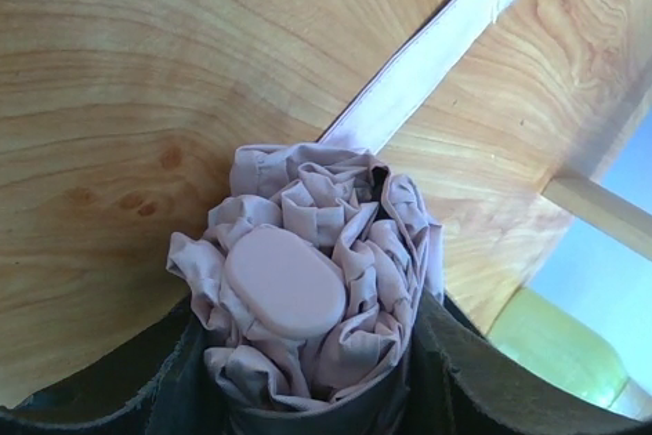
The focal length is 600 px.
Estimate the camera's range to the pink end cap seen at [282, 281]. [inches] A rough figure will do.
4
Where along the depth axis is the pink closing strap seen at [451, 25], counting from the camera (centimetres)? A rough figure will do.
17
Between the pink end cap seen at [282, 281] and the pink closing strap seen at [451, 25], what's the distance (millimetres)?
101
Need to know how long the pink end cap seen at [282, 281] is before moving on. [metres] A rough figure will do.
0.02
